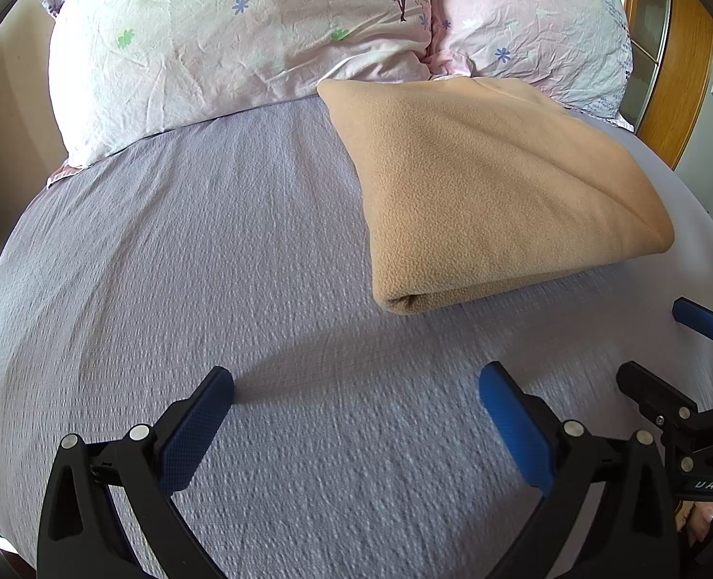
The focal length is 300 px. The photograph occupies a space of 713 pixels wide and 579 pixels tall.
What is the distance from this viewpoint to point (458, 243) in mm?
99

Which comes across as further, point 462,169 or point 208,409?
point 462,169

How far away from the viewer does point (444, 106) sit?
135 mm

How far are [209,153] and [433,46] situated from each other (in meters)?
0.33

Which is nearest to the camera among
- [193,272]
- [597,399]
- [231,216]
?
[597,399]

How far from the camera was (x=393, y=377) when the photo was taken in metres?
0.11

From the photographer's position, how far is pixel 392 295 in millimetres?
100

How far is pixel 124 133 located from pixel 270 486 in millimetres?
371

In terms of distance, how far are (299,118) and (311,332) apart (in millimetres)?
215

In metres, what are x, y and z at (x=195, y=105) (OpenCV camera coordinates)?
(-0.170, -0.195, 0.237)

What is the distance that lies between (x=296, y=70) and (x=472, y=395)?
0.33m

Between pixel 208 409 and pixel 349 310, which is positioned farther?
pixel 349 310

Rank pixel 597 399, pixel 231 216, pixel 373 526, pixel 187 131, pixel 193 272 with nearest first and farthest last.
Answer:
pixel 373 526
pixel 597 399
pixel 193 272
pixel 231 216
pixel 187 131

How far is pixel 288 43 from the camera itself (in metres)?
0.22

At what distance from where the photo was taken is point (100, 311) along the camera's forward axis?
0.412 ft

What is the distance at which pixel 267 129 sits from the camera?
227mm

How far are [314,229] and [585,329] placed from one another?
0.15 metres

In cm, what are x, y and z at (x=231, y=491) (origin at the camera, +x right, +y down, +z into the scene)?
(-4.5, 7.4, 8.3)

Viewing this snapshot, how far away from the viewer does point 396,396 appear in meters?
0.11

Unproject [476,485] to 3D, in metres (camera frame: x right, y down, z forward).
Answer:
(0.044, 0.072, 0.085)

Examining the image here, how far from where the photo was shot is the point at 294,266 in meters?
0.14

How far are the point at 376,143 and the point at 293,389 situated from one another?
10.8 cm

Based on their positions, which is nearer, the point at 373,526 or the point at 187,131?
the point at 373,526
